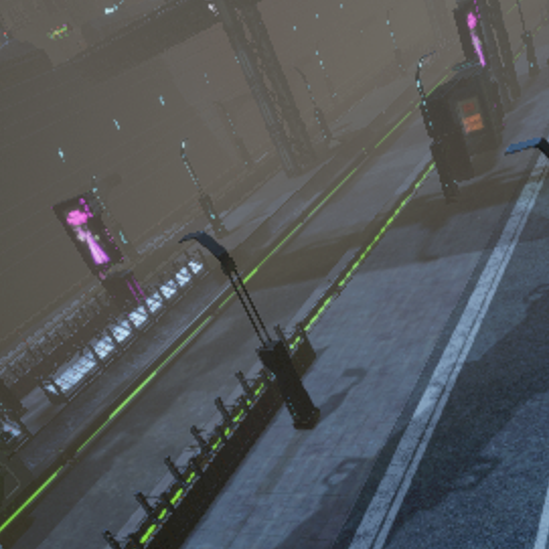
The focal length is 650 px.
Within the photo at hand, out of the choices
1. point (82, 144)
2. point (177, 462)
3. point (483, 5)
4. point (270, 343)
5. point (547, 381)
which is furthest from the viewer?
point (82, 144)

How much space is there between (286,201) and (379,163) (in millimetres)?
7412

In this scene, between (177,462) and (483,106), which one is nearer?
(177,462)

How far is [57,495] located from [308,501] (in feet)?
37.1

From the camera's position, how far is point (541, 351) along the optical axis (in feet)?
49.9

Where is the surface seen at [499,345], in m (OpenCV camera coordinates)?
(5.76, 1.87, 16.21)

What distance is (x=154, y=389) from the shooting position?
25790 millimetres

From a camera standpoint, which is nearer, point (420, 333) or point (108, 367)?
point (420, 333)

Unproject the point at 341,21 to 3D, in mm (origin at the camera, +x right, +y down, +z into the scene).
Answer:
(8046, -28678, 81294)

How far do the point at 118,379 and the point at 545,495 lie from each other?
19619mm

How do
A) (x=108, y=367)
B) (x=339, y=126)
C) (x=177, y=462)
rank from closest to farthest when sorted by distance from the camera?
(x=177, y=462) → (x=108, y=367) → (x=339, y=126)

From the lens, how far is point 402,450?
14.0m

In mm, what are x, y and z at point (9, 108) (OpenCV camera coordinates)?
(-16318, -9830, 43312)

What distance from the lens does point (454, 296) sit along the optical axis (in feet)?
64.5

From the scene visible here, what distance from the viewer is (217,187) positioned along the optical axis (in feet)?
176

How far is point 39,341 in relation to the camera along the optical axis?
116 feet

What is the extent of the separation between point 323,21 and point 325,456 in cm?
7089

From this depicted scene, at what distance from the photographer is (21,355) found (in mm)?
34373

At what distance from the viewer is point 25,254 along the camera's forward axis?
42.0 m

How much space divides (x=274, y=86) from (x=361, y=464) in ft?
114

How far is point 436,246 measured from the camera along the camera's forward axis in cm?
2385

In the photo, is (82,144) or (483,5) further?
(82,144)

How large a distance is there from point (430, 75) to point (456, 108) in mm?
31430
